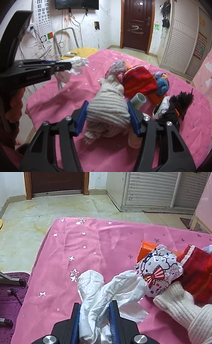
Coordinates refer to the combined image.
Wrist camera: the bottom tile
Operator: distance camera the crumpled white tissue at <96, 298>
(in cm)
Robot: approx. 12.3 centimeters
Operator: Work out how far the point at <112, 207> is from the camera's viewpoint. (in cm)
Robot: approx. 211.6 centimeters
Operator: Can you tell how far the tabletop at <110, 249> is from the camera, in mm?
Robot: approx. 269 millimeters
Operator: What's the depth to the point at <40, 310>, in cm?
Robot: approx. 17.5 centimeters
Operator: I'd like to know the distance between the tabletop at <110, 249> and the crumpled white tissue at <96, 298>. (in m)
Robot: approx. 0.153 meters
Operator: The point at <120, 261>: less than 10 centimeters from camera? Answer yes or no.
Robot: no
